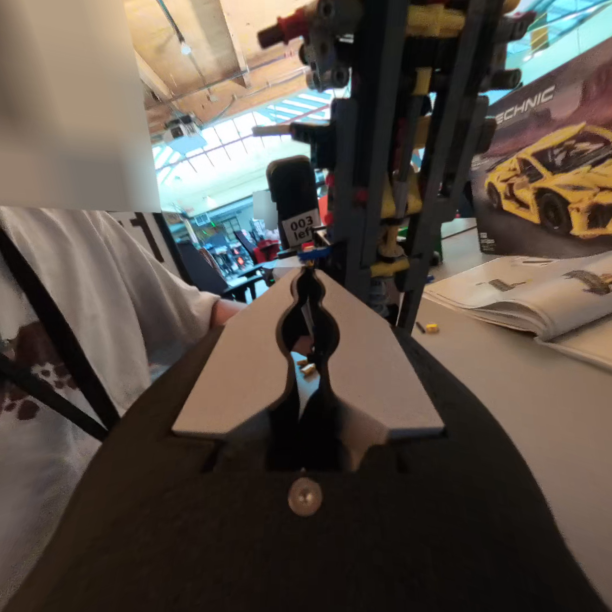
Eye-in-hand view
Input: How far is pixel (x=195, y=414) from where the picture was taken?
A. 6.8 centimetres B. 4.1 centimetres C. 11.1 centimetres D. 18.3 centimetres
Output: A
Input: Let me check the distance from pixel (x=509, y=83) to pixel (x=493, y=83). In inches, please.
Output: 0.2 inches.
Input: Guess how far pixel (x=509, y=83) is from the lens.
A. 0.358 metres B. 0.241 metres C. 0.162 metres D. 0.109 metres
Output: D
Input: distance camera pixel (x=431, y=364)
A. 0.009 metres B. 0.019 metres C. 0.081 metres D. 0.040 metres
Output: C
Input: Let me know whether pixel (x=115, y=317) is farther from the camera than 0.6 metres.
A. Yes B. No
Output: B
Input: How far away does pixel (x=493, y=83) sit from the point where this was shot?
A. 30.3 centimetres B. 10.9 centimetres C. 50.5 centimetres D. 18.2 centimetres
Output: B
